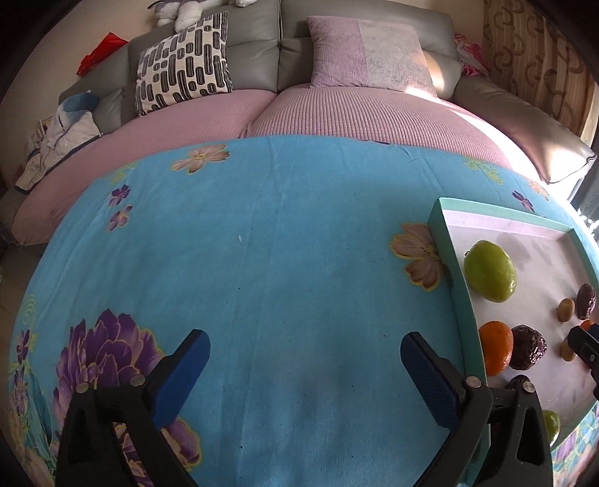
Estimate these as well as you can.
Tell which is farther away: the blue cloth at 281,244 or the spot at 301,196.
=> spot at 301,196
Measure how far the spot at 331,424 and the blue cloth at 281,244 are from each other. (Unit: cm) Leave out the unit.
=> 13.7
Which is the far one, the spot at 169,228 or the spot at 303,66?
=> spot at 303,66
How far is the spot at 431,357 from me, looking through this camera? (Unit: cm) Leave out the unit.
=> 7.9
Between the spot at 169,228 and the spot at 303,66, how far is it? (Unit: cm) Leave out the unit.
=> 80.7
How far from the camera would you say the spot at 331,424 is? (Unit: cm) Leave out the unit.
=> 10.7
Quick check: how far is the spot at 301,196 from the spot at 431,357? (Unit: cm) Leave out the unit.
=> 18.3
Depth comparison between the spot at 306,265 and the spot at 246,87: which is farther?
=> spot at 246,87
